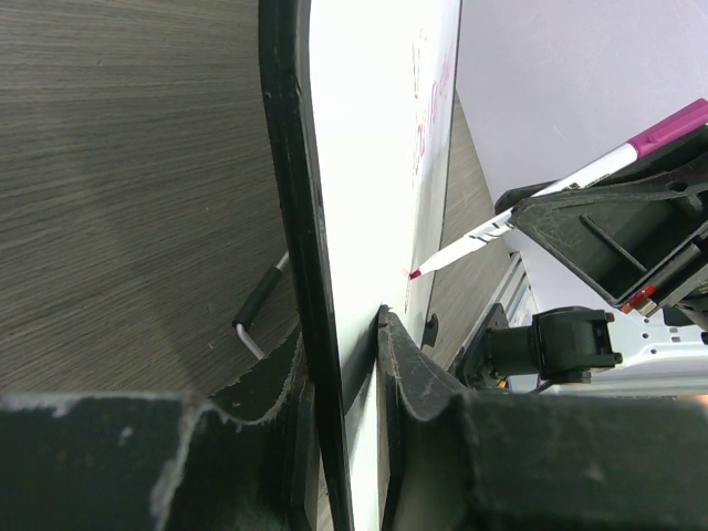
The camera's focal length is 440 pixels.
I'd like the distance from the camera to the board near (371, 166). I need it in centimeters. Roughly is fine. About 12 cm from the camera.
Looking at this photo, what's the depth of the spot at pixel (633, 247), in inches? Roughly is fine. Its depth is about 9 in.
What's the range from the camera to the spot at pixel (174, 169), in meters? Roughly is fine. Maybe 0.26 m.
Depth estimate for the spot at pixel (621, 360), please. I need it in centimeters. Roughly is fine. It's roughly 47 cm from the lens.
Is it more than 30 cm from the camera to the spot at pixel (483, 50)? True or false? true
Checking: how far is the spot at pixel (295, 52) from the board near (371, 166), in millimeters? Approximately 52 mm.
